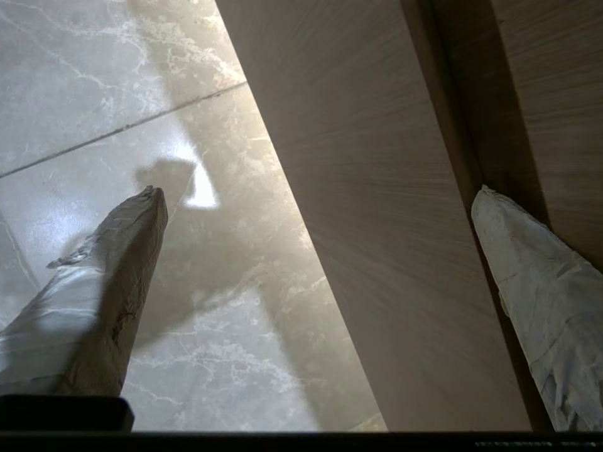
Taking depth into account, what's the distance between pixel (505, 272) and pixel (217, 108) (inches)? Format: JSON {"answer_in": 20.8}
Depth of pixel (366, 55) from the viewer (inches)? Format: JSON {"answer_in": 5.5}
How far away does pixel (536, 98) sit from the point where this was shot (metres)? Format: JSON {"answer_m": 0.094}
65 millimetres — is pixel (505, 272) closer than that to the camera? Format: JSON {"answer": false}
